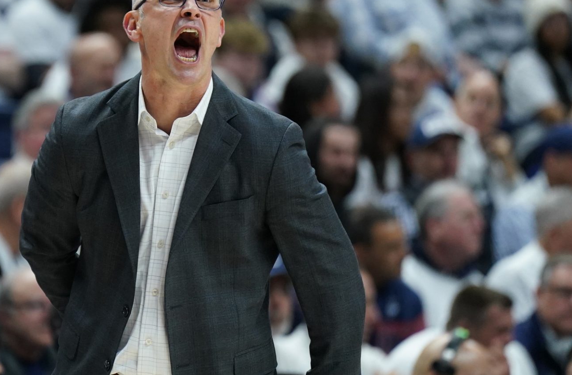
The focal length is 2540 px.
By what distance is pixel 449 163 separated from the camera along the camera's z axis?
1494cm

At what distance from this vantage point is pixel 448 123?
1489 centimetres

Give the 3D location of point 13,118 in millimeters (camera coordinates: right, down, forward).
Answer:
(-1624, -414, 15125)

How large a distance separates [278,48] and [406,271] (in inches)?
193

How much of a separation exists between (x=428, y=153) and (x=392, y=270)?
2.32 meters

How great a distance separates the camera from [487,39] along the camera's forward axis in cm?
1987

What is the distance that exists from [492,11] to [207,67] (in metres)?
14.8

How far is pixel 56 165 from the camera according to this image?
5.28 meters

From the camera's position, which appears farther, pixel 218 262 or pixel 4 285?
pixel 4 285

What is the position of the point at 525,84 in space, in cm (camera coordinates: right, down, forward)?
(175, -75, 1860)

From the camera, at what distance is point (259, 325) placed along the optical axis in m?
5.26

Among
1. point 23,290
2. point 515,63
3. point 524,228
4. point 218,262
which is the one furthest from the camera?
point 515,63

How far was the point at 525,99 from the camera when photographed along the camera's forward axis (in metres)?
18.6

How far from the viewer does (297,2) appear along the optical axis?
18.9m

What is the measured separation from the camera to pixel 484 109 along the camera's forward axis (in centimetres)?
1698

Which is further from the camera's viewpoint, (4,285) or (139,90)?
(4,285)

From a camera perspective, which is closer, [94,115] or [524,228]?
[94,115]

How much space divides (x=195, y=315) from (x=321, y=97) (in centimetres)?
976

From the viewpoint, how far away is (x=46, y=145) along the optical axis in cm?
534

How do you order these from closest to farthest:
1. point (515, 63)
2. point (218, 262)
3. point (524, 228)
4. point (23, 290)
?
point (218, 262) < point (23, 290) < point (524, 228) < point (515, 63)

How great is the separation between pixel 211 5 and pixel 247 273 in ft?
1.84

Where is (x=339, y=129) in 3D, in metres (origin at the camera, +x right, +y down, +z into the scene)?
(0.29, -0.31, 13.83)

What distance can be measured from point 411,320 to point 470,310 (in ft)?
4.96
